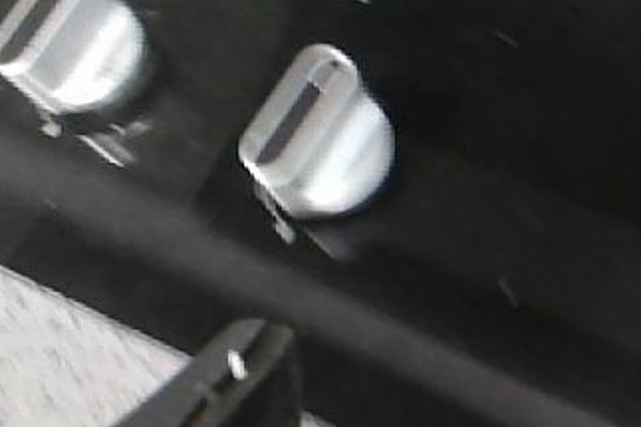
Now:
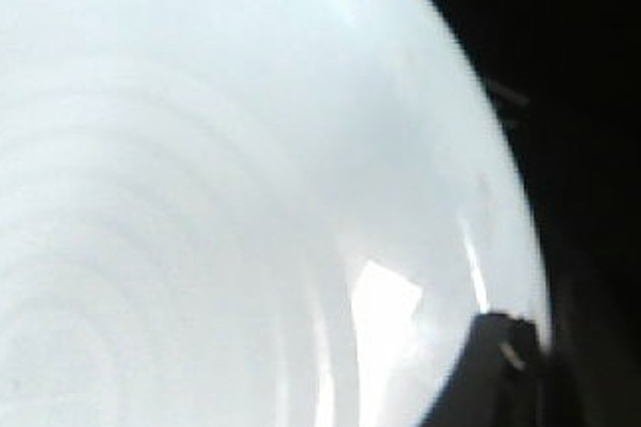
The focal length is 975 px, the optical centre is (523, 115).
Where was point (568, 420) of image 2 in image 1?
on the gripper
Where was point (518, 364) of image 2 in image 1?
on the gripper
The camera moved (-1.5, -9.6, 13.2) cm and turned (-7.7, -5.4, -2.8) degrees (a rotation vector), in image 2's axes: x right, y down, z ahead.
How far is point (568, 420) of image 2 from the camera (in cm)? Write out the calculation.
In image 1: it moves with the camera, so can't triangulate
Estimated depth ≈ 9.1 cm
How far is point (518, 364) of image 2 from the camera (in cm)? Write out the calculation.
In image 1: it moves with the camera, so can't triangulate
Estimated depth ≈ 9.8 cm
